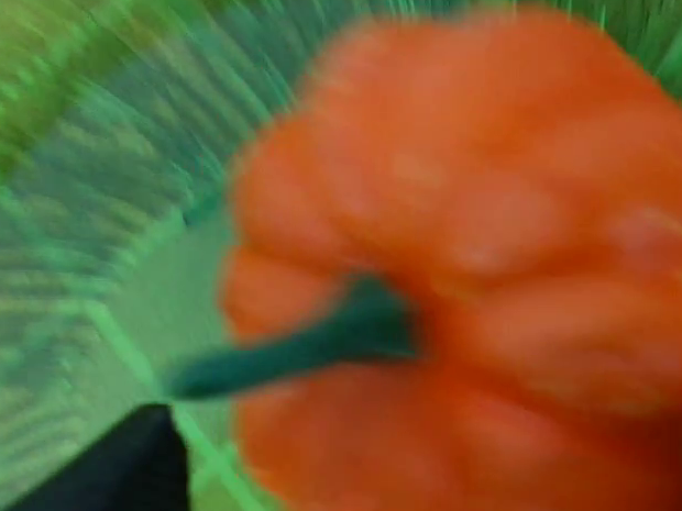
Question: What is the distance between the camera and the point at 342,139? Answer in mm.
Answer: ~133 mm.

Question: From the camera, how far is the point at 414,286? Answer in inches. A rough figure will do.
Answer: ~5 in.

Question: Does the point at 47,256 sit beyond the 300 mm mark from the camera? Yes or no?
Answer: No.

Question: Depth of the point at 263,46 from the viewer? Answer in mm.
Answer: ~197 mm.

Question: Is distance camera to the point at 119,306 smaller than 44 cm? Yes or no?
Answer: Yes.

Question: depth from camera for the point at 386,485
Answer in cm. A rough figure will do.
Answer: ~12 cm.

